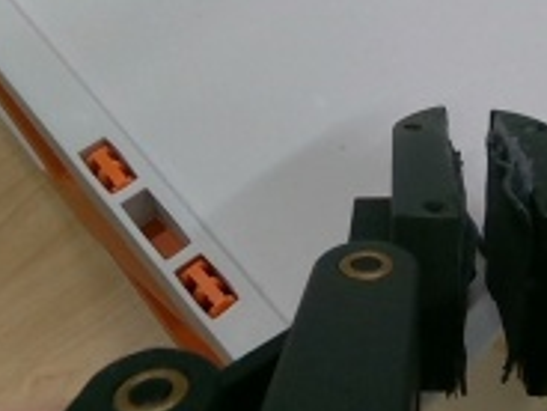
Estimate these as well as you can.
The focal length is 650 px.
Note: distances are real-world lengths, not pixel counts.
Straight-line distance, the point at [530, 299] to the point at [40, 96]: 0.09 m.
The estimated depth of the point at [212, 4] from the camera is 0.13 m.
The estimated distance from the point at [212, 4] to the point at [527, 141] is 0.07 m.
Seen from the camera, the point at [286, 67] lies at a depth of 0.12 m.
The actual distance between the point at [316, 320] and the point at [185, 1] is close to 0.09 m.
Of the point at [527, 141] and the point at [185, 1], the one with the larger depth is the point at [185, 1].
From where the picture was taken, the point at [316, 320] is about 0.06 m away.
